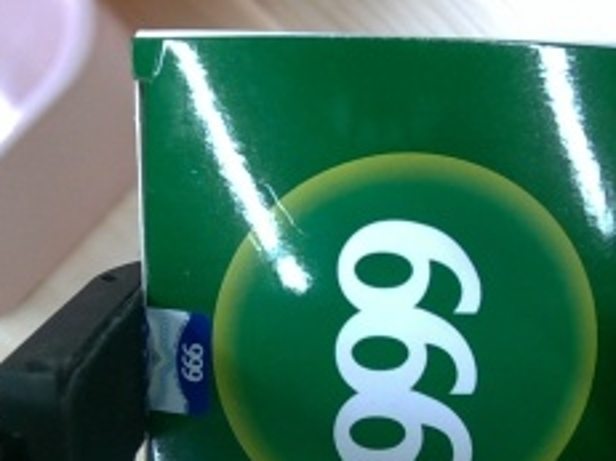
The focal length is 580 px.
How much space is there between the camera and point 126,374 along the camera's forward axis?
7.3 centimetres

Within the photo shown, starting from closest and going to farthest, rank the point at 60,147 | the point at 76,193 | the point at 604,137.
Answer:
the point at 604,137 → the point at 60,147 → the point at 76,193

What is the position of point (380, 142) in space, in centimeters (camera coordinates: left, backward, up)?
(-0.9, -7.2, 1.1)

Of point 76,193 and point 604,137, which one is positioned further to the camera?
point 76,193

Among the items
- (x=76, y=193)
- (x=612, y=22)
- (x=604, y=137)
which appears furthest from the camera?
(x=612, y=22)

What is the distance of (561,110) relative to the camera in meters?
0.07

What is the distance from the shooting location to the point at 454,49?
7.1cm

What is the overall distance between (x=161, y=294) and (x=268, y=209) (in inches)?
0.71

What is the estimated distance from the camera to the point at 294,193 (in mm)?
73

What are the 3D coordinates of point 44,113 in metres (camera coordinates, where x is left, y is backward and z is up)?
(0.081, -0.184, 0.036)

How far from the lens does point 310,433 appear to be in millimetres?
75

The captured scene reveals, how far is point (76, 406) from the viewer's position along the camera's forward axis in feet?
0.20

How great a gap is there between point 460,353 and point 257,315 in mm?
27

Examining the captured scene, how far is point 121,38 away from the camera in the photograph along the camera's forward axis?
0.28 m

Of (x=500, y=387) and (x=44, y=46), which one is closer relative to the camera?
(x=500, y=387)

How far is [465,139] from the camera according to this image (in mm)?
72

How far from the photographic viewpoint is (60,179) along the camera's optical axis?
21.7 cm

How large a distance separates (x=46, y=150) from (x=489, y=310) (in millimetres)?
169

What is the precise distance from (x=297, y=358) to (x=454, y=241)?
2.5 centimetres

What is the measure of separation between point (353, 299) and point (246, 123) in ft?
0.09

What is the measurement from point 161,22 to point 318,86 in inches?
9.22

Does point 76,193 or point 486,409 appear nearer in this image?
point 486,409

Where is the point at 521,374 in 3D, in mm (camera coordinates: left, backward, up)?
(-28, -73, -19)
